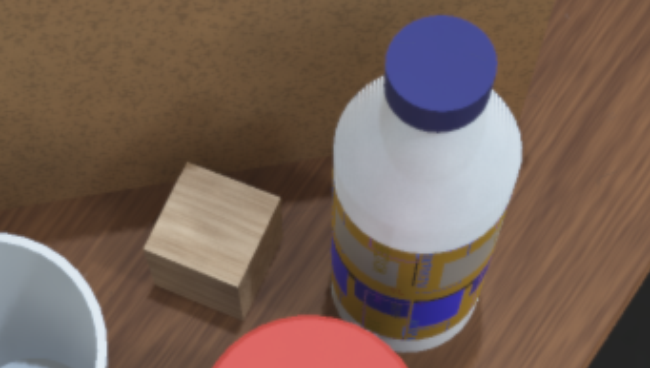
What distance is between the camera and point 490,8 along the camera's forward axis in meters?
0.478

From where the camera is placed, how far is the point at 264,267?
1.740 feet

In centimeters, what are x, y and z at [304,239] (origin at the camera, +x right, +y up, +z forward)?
(-0.8, -2.2, 54.5)

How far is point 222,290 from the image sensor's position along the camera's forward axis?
0.507 metres

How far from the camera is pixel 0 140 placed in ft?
1.628

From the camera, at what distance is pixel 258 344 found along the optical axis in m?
0.418

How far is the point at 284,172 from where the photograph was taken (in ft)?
1.829

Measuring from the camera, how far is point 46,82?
0.465m

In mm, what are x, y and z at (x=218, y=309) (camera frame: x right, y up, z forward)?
(-42, -50, 531)

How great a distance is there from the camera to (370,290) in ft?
1.559

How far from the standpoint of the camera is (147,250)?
0.501m
